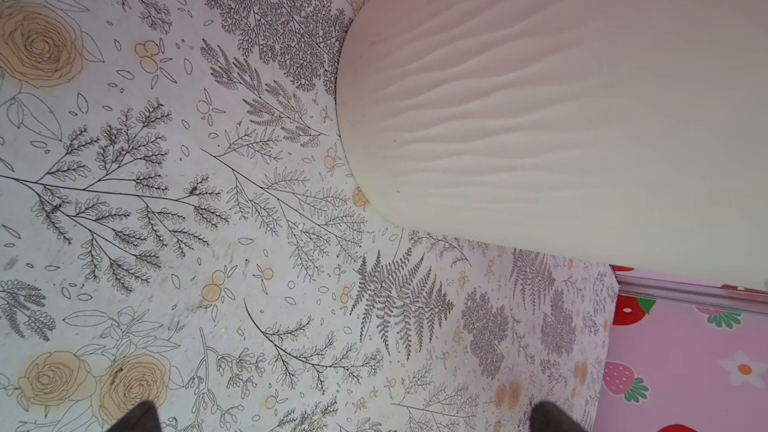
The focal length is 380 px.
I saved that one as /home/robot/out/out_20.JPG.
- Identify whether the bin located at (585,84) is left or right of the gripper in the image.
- Right, I think.
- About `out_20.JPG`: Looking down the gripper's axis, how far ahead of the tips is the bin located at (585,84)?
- Approximately 11 centimeters.
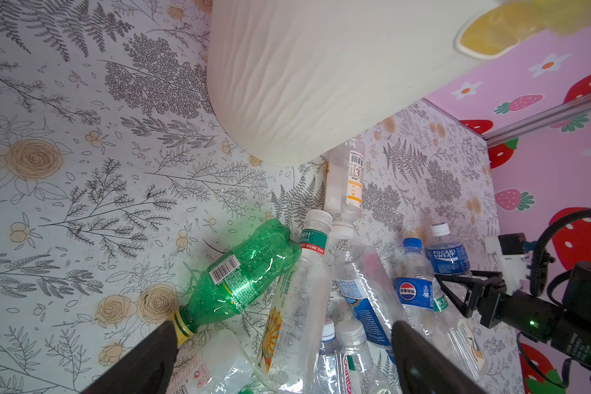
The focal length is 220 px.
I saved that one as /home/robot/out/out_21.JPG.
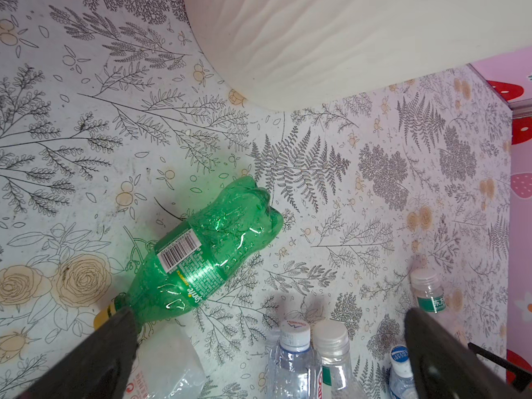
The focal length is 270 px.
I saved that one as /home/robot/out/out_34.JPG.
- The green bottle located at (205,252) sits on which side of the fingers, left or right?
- Going by the photo, left.
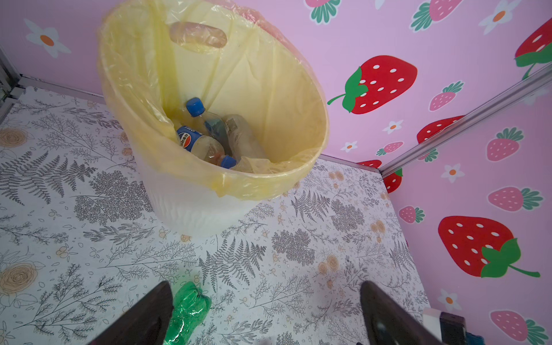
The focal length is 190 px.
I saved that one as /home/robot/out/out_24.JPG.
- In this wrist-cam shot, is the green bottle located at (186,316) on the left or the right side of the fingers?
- Left, no doubt.
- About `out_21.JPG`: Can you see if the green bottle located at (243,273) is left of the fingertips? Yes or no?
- yes
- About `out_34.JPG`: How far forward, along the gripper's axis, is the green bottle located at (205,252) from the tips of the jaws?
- Approximately 10 centimeters.
